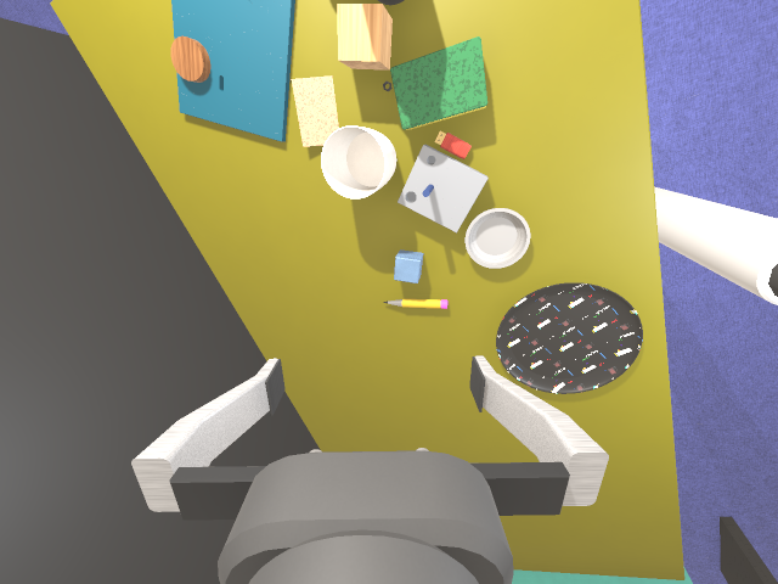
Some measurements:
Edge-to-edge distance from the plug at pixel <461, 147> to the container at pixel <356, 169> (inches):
2.1
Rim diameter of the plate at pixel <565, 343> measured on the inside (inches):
7.6
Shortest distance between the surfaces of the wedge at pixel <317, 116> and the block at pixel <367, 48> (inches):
1.1
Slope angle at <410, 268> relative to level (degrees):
0
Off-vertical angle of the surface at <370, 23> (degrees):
90
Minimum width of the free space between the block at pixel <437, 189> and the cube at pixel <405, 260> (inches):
2.2
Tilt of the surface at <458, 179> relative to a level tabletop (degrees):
0
